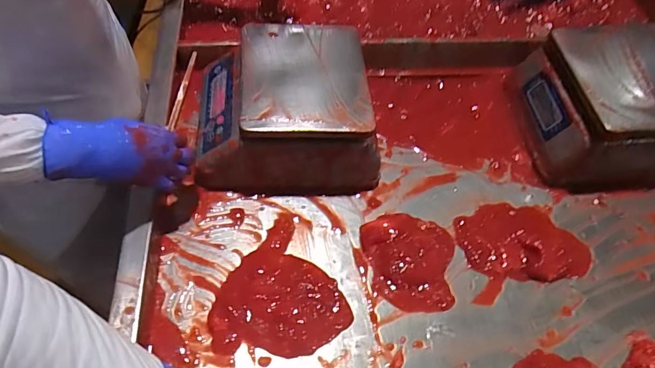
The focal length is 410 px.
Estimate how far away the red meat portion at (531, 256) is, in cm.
61.4
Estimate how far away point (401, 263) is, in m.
0.588
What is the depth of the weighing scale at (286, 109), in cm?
64.6
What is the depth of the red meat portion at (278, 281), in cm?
55.5
